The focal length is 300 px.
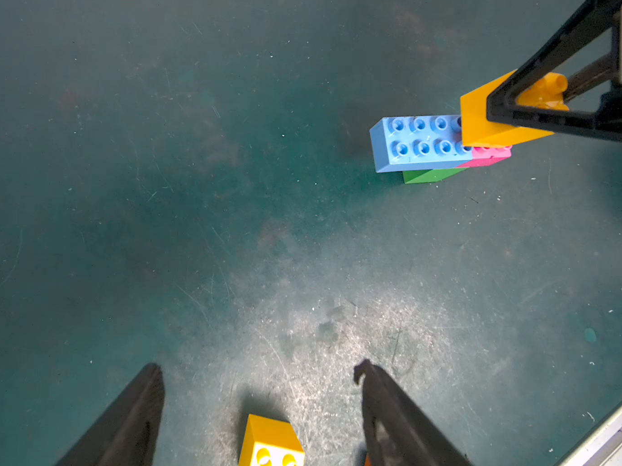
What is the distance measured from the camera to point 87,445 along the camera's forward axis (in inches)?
2.35

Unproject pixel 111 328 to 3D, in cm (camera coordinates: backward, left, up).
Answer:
(-19.5, 13.9, -6.3)

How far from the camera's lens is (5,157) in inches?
7.29

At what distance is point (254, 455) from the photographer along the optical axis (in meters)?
0.180

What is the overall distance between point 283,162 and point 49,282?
190mm

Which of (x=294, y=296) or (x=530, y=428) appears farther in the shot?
(x=530, y=428)

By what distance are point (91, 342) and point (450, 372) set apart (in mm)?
269

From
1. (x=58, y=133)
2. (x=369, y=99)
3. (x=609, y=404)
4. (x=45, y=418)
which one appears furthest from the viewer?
(x=609, y=404)

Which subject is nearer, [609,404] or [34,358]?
[34,358]

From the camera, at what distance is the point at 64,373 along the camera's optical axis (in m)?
0.183

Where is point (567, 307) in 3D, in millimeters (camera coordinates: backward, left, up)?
(-307, -216, -59)

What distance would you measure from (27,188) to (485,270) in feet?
1.207

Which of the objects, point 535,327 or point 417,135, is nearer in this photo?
point 417,135

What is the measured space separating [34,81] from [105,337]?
0.629ft

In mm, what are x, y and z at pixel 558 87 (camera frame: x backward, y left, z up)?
(-182, -129, 74)

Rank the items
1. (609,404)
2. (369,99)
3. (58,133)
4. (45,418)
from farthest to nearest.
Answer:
(609,404) → (369,99) → (58,133) → (45,418)

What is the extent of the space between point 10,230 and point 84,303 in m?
0.073

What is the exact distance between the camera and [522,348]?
0.946 feet

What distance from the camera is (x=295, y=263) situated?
0.786 feet

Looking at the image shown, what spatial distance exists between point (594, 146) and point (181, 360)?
424mm

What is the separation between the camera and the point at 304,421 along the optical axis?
228mm

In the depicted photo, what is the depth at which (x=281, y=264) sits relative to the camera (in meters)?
0.236

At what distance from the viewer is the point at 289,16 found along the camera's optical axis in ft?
0.876
